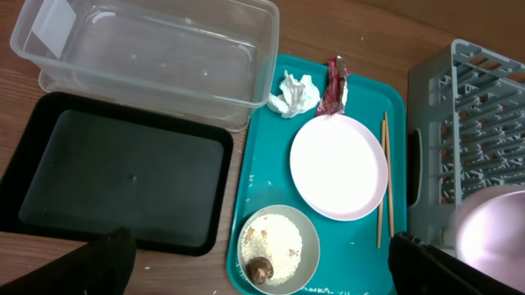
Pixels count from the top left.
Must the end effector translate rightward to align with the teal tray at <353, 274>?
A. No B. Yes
B
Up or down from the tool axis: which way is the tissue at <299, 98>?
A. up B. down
B
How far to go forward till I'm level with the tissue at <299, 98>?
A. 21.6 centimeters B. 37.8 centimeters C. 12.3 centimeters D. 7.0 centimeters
B
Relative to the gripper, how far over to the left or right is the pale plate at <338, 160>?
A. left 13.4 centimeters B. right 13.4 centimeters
B
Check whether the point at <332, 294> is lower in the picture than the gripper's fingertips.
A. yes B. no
A
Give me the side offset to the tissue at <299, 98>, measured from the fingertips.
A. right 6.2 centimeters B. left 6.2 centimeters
A
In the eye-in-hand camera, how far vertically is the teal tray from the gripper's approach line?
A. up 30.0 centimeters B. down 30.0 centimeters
B
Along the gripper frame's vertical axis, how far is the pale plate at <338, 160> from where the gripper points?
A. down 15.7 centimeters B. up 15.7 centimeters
A
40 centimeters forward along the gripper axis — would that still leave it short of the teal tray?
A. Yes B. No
B
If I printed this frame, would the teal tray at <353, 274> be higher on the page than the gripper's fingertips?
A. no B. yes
A
